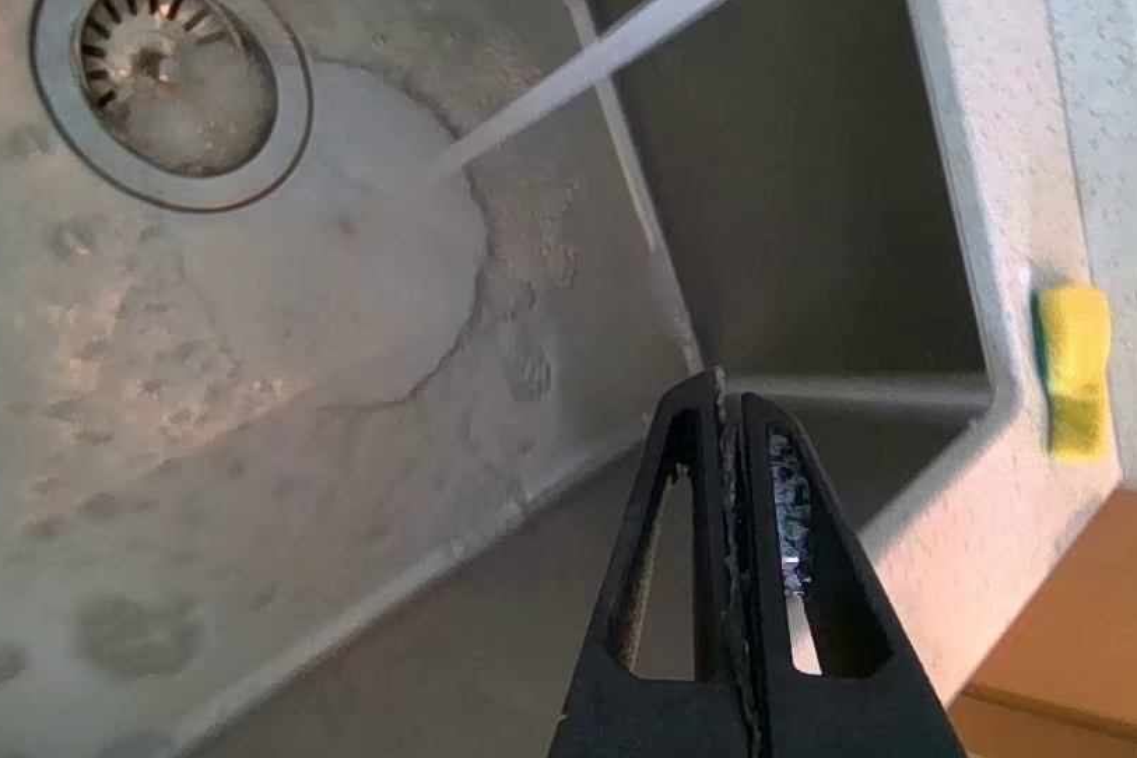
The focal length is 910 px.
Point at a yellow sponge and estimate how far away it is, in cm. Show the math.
Pixel: (1073, 364)
Endpoints: (1071, 281), (1071, 460)
Span in pixels = 460 - 281 = 179 px
Actual span ≈ 10.0 cm
Depth = focal length * actual span / span in pixels = 910 * 10.0 / 179 = 50.8 cm
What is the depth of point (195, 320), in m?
0.444
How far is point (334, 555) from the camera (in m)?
0.487
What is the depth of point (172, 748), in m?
0.422
